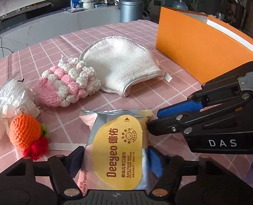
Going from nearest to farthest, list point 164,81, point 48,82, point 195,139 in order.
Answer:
point 195,139, point 48,82, point 164,81

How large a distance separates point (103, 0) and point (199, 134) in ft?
5.797

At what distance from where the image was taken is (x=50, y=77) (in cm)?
20.7

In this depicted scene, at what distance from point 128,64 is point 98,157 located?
0.169 metres

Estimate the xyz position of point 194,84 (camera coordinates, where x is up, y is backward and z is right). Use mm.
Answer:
(37, -272, 133)

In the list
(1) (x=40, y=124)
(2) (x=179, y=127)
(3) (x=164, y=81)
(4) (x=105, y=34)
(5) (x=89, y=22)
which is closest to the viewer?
(2) (x=179, y=127)

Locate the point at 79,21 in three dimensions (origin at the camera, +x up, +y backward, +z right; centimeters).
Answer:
(82.3, -128.3, -45.3)

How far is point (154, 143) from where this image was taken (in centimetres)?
17.8

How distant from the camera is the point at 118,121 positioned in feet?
0.446

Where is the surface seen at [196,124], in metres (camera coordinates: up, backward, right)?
(-0.016, -0.108, 0.055)

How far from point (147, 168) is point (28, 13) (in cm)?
171.5

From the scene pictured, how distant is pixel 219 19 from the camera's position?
247.6 cm

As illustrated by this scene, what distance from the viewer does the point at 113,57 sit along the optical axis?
10.72 inches

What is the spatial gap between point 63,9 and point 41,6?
260 millimetres

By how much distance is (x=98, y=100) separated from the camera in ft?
0.737

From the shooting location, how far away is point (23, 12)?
105.0 cm

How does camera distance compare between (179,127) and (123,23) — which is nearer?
(179,127)

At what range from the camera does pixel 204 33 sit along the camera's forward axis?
22.4 cm

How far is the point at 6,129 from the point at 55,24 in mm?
1375

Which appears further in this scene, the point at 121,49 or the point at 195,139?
the point at 121,49

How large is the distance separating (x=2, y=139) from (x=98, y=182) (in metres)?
0.167

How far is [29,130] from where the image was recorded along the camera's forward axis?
0.133 metres

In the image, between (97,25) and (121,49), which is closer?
(121,49)
